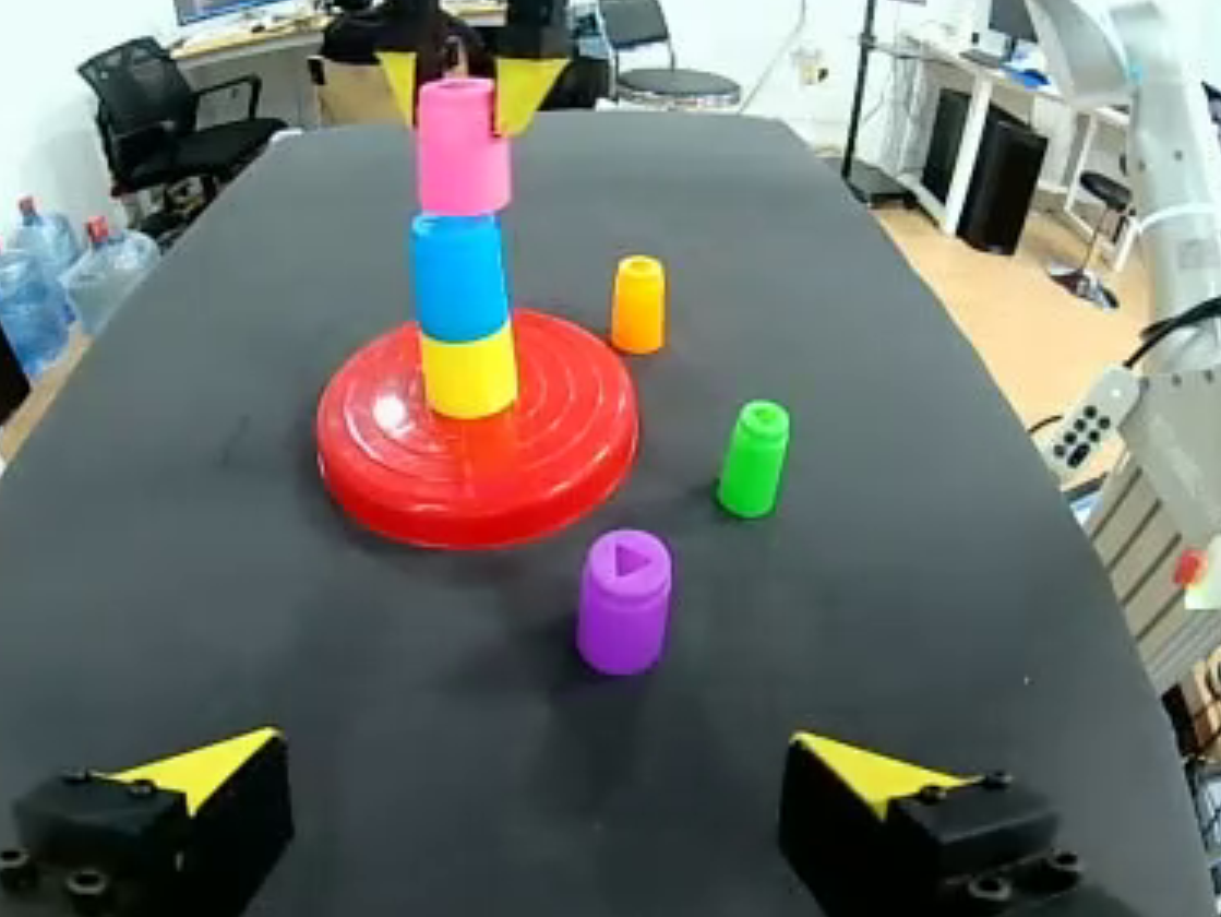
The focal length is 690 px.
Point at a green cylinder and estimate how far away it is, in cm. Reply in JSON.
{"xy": [757, 443], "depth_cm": 29.4}
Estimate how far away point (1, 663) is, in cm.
26.7
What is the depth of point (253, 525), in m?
0.332
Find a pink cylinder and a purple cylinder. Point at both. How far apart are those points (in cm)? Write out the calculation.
Pink cylinder: at (459, 152), depth ~ 25.4 cm
Purple cylinder: at (626, 578), depth ~ 24.0 cm
Offset in the image plane ~ 17.9 cm
Depth offset = 25.4 - 24.0 = 1.4 cm
Total distance = sqrt(offset in the image plane**2 + depth offset**2) = sqrt(17.9**2 + 1.4**2) = 18.0 cm
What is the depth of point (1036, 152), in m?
1.947
